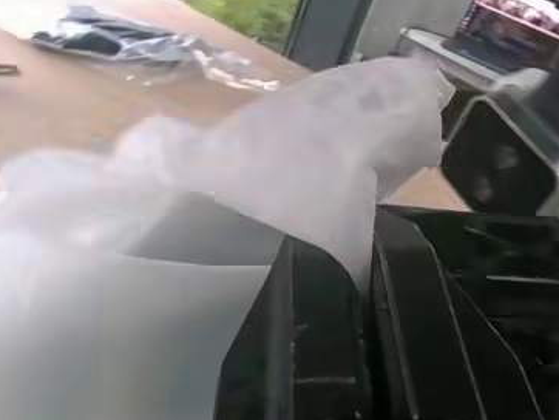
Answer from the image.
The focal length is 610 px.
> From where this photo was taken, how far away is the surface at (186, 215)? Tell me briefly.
The camera is separated from the surface at (186, 215) by 0.101 m.
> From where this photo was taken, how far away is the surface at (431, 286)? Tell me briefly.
The camera is separated from the surface at (431, 286) by 0.072 m.
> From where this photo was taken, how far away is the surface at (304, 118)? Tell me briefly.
The camera is separated from the surface at (304, 118) by 0.111 m.
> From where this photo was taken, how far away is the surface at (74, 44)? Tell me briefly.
The camera is separated from the surface at (74, 44) by 0.521 m.
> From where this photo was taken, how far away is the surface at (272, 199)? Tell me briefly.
The camera is separated from the surface at (272, 199) by 0.093 m.
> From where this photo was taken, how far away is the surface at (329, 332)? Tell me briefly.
The camera is separated from the surface at (329, 332) by 0.065 m.
